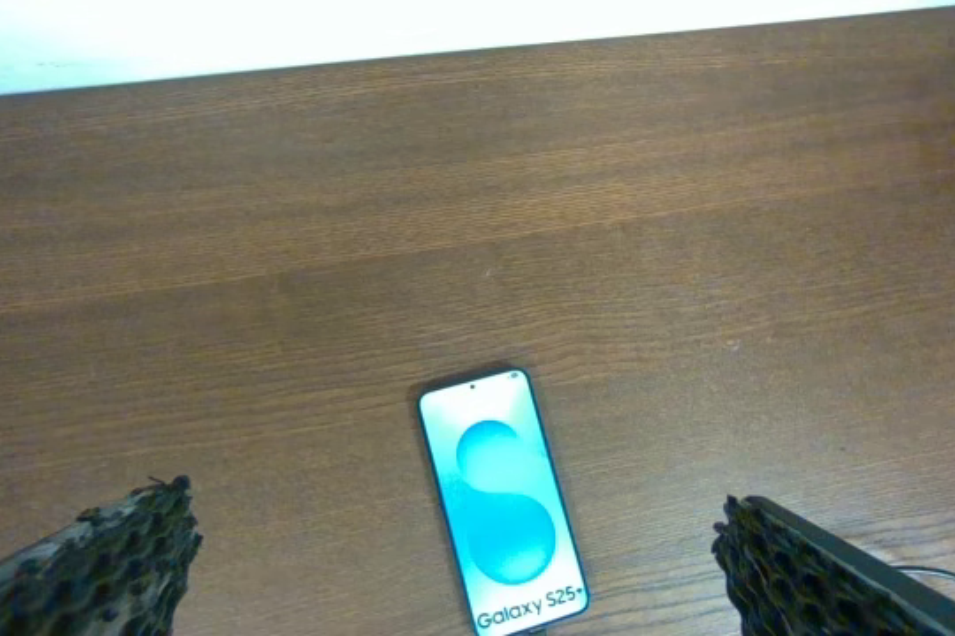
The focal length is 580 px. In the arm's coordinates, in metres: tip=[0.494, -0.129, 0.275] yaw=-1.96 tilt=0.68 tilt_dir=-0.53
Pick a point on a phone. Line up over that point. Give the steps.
Phone: at (492, 461)
Where the gripper would land: (417, 463)
Offset right in the image ≈ 0.047 m
Offset up in the image ≈ 0.001 m
Image right, in the arm's axes = (cos(yaw), sin(yaw)) = (cos(-1.96), sin(-1.96)) = (-0.379, -0.925)
Image up, in the arm's axes = (-sin(yaw), cos(yaw)) = (0.925, -0.379)
Move = offset right * image right + offset up * image up = 0.047 * (-0.379, -0.925) + 0.001 * (0.925, -0.379) = (-0.017, -0.044) m
Goal = tip + move = (0.494, -0.129) + (-0.017, -0.044) = (0.477, -0.173) m
Distance to move = sqrt((-0.017)^2 + (-0.044)^2) = 0.047 m
Lined up to begin with (within 0.02 m)? 0.047 >= 0.02, so no
